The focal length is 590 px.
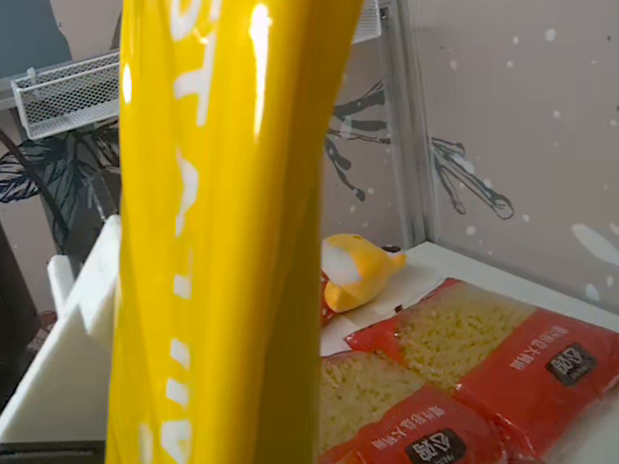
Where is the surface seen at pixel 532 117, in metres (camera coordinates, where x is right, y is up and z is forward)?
(0.261, 0.133, 0.775)

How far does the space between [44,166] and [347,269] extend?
392 millimetres

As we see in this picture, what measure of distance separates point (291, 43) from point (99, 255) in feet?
0.34

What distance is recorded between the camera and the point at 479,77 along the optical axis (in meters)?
0.81

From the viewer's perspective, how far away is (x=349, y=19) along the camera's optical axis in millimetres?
73

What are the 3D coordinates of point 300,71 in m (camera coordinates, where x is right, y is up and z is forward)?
(-0.002, 0.018, 0.070)

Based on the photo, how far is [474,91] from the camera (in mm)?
831

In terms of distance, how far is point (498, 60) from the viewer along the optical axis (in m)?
0.78

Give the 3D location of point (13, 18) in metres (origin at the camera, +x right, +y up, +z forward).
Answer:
(-0.341, 0.230, 0.624)

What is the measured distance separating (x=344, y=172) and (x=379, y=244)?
5.22 inches

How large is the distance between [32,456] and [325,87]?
0.14 meters

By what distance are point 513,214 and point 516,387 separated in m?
0.32

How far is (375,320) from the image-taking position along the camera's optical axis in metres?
0.77

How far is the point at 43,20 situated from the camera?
2.106 ft

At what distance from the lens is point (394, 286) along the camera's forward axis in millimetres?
840

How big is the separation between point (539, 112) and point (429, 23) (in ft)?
0.63

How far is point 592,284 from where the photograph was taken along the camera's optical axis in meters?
0.78

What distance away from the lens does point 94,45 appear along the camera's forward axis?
2.227 feet
